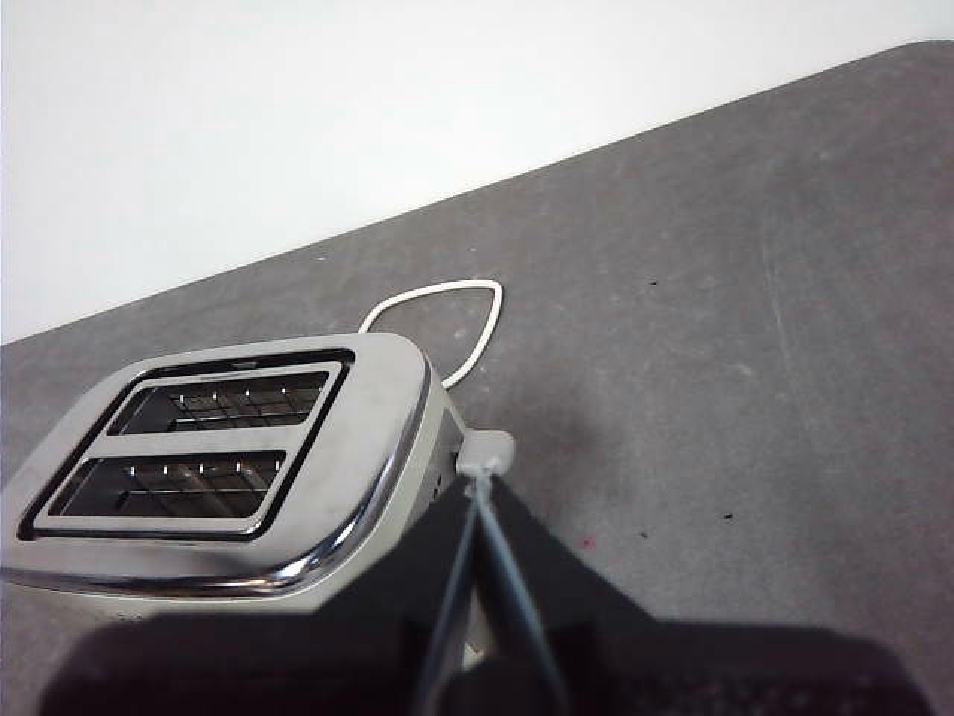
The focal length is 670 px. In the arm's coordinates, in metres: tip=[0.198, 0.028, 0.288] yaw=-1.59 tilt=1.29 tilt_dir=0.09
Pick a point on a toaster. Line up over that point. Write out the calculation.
Toaster: pixel (240, 476)
Going straight down, the gripper lands: below the picture
Offset right in the picture ≈ -0.169 m
Offset up in the picture ≈ 0.139 m
Picture right, in the arm's axes = (cos(yaw), sin(yaw)) = (cos(-1.59), sin(-1.59)) = (-0.019, -1.000)
Picture up, in the arm's axes = (-sin(yaw), cos(yaw)) = (1.000, -0.019)
Move = offset right · picture right + offset up · picture up = -0.169 · (-0.019, -1.000) + 0.139 · (1.000, -0.019) = (0.142, 0.166) m
Goal = tip + move = (0.198, 0.028) + (0.142, 0.166) = (0.340, 0.194) m
Distance to move = √(0.142² + 0.166²) = 0.218 m
Already lined up (within 0.02 m)? 0.218 ≥ 0.02, so no
